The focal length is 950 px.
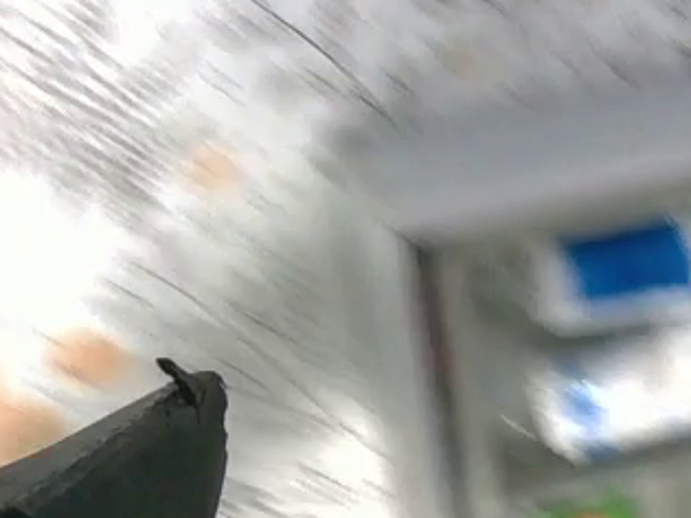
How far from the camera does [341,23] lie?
0.335 m

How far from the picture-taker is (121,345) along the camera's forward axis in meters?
0.356

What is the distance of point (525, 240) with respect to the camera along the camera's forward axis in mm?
247

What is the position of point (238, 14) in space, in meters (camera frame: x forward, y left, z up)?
(0.329, 0.035, 0.082)

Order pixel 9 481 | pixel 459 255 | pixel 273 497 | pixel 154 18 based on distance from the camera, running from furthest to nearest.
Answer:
pixel 273 497 → pixel 154 18 → pixel 459 255 → pixel 9 481

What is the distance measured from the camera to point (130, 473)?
117 mm

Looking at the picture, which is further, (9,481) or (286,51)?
(286,51)

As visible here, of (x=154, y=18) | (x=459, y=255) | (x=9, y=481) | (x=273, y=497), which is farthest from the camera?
(x=273, y=497)

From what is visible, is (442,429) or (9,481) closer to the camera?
(9,481)

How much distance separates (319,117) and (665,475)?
6.72 inches

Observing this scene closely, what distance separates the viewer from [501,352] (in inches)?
10.55

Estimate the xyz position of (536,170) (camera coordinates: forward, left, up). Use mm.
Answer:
(258, -53, 25)

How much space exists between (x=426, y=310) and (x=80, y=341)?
0.522 ft

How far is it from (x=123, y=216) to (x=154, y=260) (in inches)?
0.73

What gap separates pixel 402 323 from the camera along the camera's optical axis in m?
0.245

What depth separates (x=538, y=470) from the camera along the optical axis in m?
0.275

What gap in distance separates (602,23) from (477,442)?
17.5 centimetres

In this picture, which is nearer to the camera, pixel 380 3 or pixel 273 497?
pixel 380 3

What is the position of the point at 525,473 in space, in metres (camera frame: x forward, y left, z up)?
(0.276, -0.054, -0.063)

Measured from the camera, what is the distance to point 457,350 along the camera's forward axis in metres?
0.253

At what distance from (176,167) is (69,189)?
0.036 m

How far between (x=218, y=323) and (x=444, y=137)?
109 millimetres

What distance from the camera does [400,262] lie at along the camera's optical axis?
0.238 metres
